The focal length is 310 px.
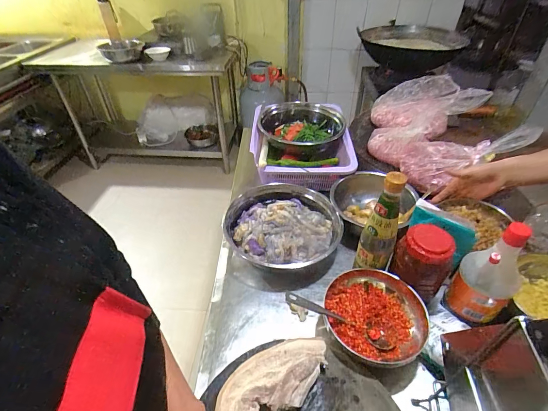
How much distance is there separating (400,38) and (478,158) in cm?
132.0

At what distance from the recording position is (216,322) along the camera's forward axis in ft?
1.89

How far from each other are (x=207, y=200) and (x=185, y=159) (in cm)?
40.0

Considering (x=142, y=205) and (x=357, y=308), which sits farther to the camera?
(x=142, y=205)

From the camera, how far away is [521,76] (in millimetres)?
1991

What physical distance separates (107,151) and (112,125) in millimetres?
299

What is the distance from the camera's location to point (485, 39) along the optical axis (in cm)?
209.2

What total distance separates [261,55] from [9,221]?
2817mm

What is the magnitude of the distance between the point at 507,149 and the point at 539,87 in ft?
6.36

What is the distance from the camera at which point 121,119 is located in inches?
98.24

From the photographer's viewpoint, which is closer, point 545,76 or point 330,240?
point 330,240

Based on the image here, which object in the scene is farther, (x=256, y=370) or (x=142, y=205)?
(x=142, y=205)

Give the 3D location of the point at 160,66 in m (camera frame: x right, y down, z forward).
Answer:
(-0.649, -0.798, 1.765)

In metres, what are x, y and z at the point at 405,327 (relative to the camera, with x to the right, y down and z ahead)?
(0.227, 0.212, 0.532)

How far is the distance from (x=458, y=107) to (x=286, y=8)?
5.738ft

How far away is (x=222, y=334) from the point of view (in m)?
0.55

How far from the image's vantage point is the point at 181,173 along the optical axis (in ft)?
7.58

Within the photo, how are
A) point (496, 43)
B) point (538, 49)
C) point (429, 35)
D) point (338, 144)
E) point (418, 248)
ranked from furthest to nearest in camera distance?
point (496, 43) > point (538, 49) > point (429, 35) > point (338, 144) > point (418, 248)

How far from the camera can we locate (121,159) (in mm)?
2358

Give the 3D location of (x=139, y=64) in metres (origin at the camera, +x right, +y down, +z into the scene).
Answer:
(-0.777, -0.818, 1.786)

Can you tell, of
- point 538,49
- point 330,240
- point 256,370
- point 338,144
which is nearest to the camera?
point 256,370

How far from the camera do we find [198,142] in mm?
2176

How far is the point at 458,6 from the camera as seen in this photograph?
6.072 ft
